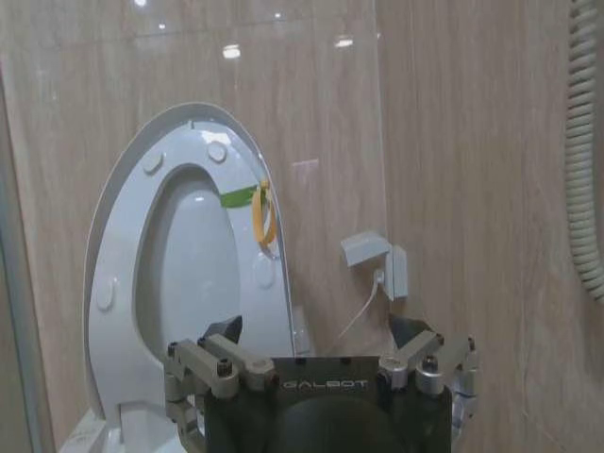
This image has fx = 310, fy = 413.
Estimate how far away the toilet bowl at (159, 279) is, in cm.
58.2
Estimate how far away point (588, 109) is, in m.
0.261
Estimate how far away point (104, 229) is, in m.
0.593
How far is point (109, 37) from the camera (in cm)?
87.2
